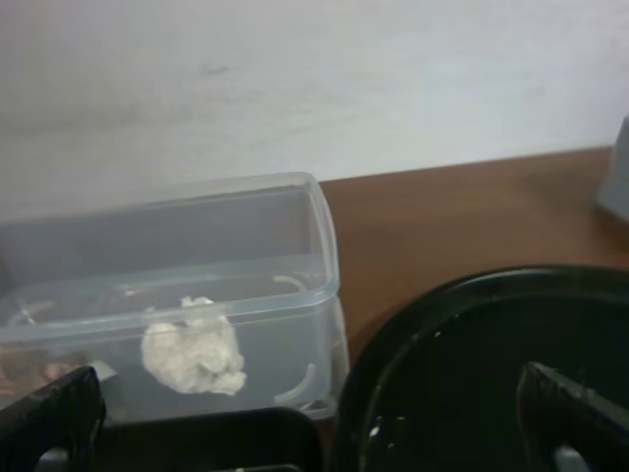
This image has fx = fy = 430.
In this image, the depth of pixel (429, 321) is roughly 35.0 cm.
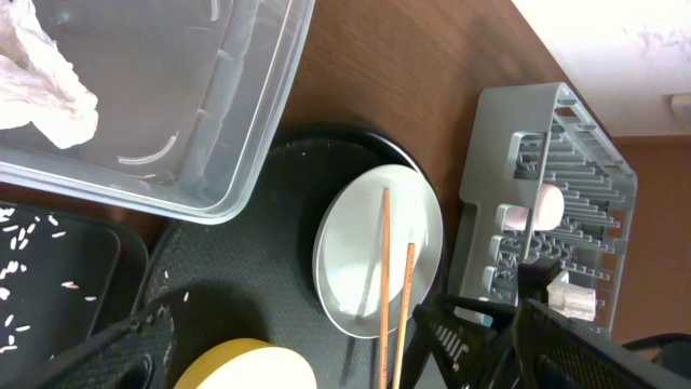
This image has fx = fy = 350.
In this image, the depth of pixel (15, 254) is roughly 20.2 cm.
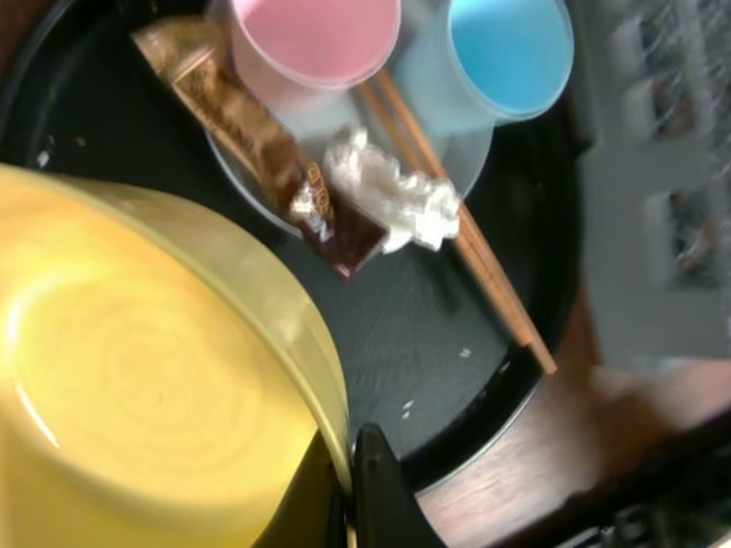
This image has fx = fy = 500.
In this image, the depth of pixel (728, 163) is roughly 41.6 cm.
